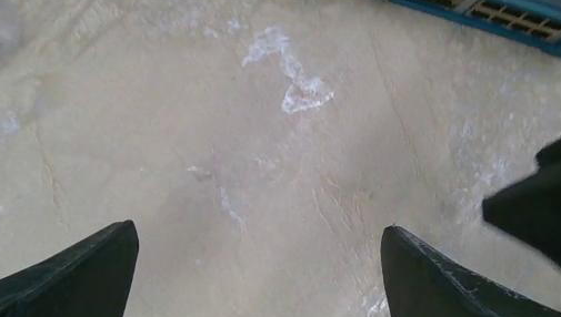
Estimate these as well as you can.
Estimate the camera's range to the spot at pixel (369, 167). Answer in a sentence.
Along the camera's viewing axis, the spot at pixel (369, 167) is 293 mm out.
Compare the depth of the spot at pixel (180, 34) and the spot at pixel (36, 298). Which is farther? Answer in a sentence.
In this photo, of the spot at pixel (180, 34) and the spot at pixel (36, 298), the more distant one is the spot at pixel (180, 34).
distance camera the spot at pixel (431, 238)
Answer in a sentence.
The camera's distance to the spot at pixel (431, 238) comes out to 293 mm.
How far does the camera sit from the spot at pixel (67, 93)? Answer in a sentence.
The distance between the lens and the spot at pixel (67, 93) is 272 mm.
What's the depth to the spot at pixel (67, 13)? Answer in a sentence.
In camera coordinates, the spot at pixel (67, 13) has a depth of 278 mm.
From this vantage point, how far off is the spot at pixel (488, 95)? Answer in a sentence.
Along the camera's viewing axis, the spot at pixel (488, 95) is 310 mm out.
